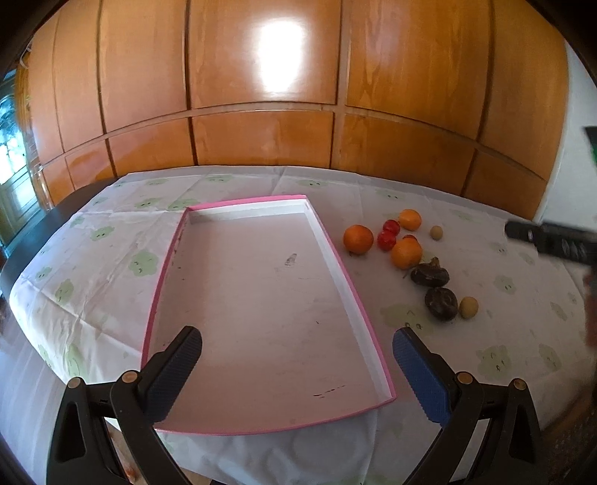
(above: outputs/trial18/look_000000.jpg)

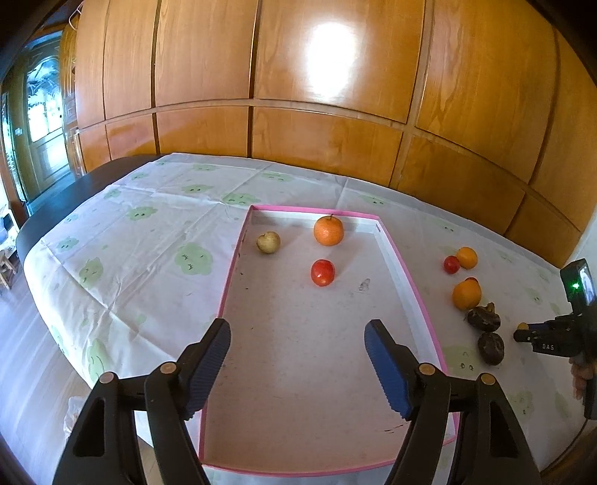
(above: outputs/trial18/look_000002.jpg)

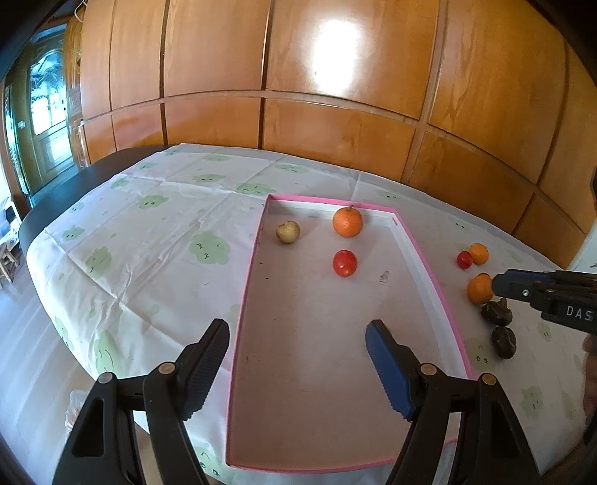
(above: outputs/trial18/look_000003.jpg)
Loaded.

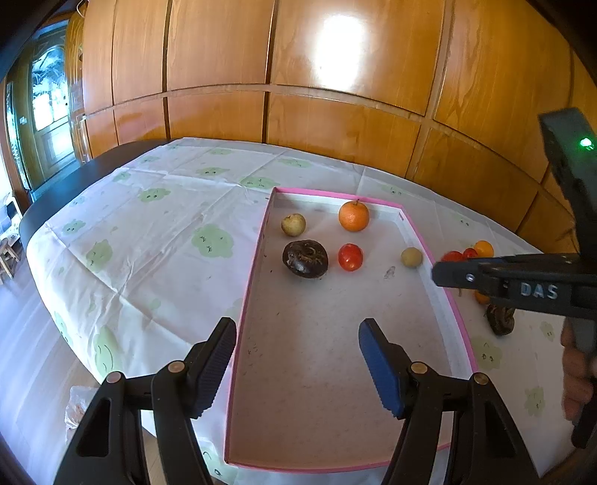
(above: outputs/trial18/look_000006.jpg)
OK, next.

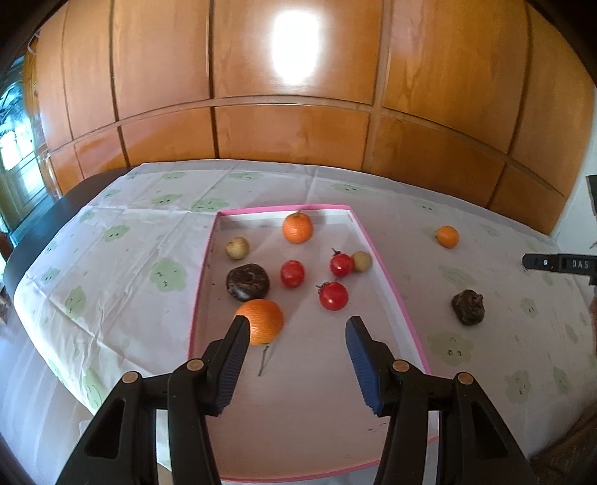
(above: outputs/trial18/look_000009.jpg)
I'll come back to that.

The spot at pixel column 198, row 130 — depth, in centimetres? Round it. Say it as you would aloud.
Forty-nine centimetres.
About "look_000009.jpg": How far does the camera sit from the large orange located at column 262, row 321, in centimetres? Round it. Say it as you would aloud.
Seventeen centimetres.
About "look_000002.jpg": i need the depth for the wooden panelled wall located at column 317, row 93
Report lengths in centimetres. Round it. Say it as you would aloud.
Forty-two centimetres.
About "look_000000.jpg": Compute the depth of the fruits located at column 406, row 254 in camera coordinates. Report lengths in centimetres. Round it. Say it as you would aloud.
Twenty-six centimetres.
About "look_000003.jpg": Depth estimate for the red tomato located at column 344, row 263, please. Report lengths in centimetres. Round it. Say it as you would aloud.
Twenty-three centimetres.
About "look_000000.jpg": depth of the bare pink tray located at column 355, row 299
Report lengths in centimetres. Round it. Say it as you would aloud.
Twenty centimetres.
